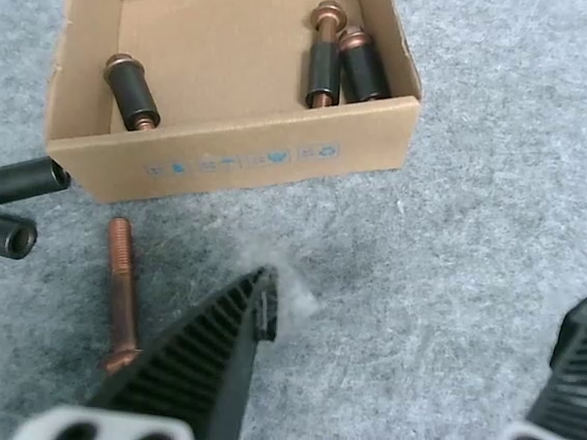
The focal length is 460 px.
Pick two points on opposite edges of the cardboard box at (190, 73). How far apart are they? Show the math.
True span ≈ 15.9 cm
Edges: (54, 73), (415, 73)
Apparent span = 415 − 54 = 361 px
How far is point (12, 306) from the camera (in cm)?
20.7
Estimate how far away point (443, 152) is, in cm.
23.8
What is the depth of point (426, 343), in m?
0.194
